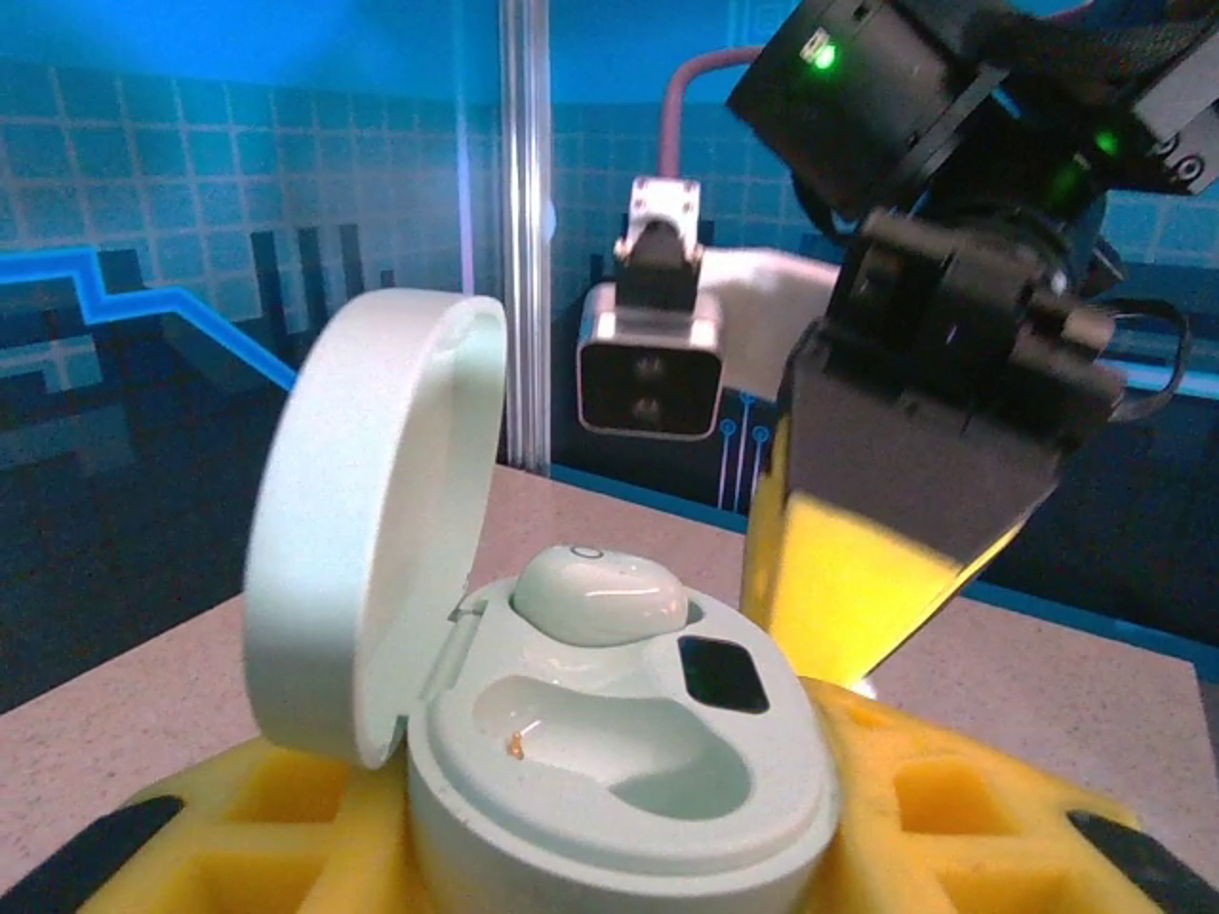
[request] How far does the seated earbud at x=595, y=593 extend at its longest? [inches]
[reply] 0.8
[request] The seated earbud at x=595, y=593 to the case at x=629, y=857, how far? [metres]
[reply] 0.035
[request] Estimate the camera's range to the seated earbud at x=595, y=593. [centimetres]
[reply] 8.3
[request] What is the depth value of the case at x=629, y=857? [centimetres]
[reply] 5.1
